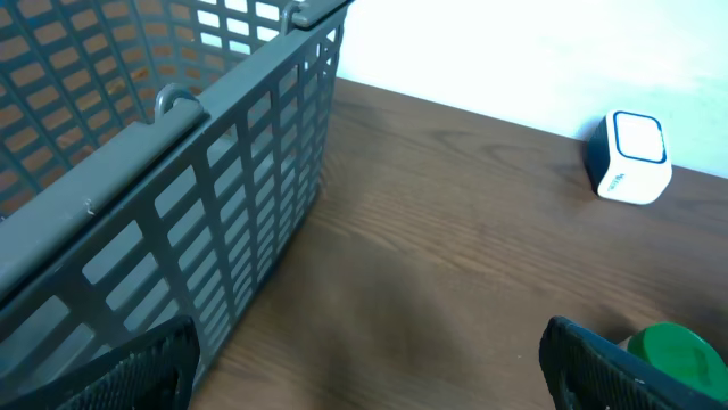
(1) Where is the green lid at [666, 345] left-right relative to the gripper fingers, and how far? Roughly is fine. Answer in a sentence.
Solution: With respect to the gripper tips, the lateral displacement of the green lid at [666, 345] is 25 centimetres right.
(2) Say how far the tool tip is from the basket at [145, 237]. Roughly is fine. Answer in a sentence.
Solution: The gap between the jaw tips and the basket at [145, 237] is about 11 centimetres.
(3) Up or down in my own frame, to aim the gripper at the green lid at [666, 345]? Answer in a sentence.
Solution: For pointing at the green lid at [666, 345], the required vertical shift in the gripper frame is down.
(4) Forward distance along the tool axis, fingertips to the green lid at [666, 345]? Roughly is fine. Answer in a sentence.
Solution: The along-axis distance from the fingertips to the green lid at [666, 345] works out to 15 centimetres.
